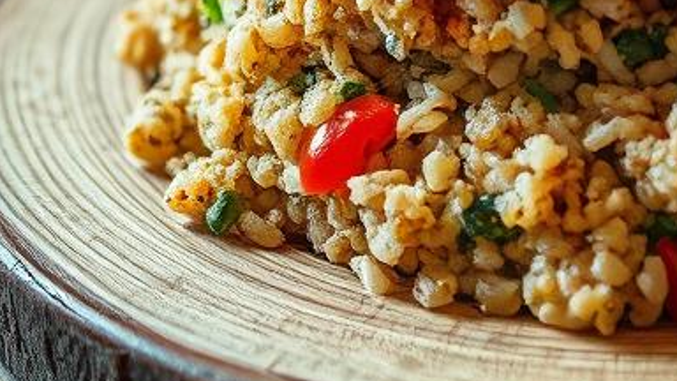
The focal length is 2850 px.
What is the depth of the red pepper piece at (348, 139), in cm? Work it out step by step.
Edges: (389, 99), (304, 192)
Real size ~ 2.6 cm
Size in pixels = sqrt((389 - 304)**2 + (192 - 99)**2) = 126 px
Distance = focal length * real size / size in pixels = 2850 * 2.6 / 126 = 58.8 cm
